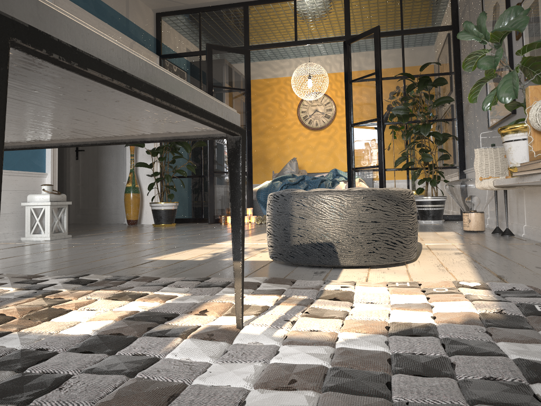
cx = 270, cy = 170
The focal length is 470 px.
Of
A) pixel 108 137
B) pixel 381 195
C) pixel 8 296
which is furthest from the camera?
pixel 381 195

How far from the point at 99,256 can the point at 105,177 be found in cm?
458

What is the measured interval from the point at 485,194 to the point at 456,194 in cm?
21

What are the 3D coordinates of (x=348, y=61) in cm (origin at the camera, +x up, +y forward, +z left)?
(140, 597, -99)

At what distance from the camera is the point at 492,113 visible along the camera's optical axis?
4.05 m

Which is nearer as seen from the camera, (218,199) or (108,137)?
(108,137)

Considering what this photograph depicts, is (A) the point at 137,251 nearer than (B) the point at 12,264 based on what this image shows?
No

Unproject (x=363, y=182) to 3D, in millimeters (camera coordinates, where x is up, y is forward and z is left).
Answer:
(-142, 5702, -1137)

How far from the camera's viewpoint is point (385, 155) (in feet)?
19.2

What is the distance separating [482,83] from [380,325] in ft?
6.58

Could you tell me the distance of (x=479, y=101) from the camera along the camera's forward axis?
15.4 ft

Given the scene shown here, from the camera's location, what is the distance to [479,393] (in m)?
0.68

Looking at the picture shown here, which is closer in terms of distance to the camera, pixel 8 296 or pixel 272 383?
pixel 272 383

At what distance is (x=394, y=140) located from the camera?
229 inches

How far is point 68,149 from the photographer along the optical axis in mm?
7079

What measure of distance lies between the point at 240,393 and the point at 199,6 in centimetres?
642

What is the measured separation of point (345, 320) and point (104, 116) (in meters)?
0.71

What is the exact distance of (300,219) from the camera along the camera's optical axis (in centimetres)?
203

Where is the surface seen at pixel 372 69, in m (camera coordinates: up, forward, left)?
(1.21, 5.60, -1.22)

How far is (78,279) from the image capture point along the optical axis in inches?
67.4

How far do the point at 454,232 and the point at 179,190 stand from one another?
3.83 meters

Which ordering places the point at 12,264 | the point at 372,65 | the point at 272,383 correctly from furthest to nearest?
the point at 372,65 → the point at 12,264 → the point at 272,383

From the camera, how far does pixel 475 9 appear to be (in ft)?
15.4
